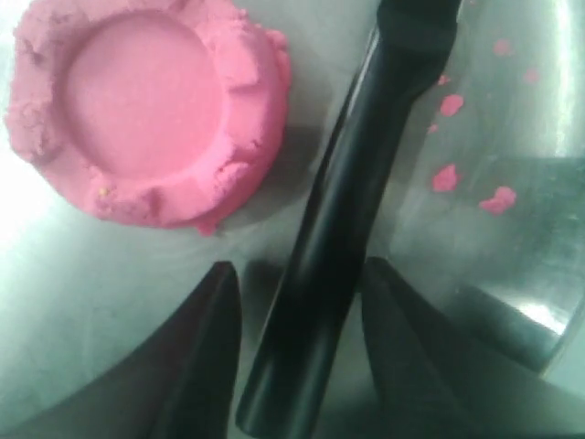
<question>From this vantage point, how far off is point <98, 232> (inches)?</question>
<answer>4.9</answer>
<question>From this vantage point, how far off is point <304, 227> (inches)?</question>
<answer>4.5</answer>
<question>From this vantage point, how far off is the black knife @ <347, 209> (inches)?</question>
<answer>4.4</answer>
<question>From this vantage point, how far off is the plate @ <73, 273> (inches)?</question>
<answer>4.9</answer>
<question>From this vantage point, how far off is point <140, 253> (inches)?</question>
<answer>4.9</answer>
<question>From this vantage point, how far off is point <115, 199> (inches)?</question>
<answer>4.0</answer>
